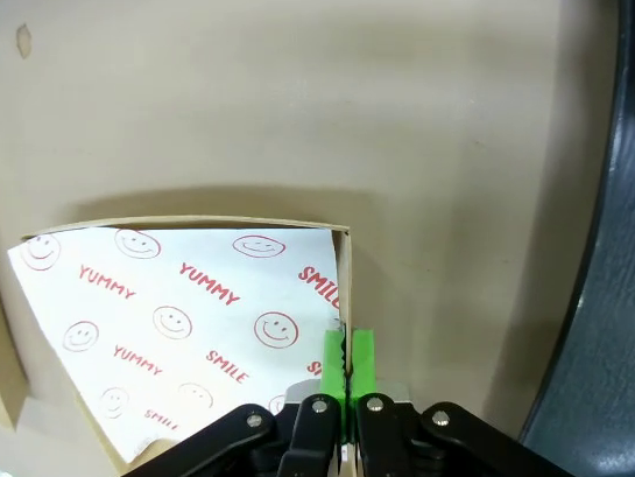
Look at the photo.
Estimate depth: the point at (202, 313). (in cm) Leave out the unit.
15.6

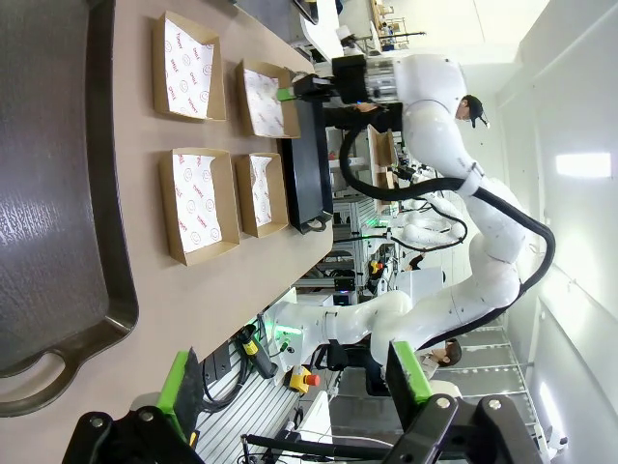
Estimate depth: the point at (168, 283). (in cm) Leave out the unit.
41.7

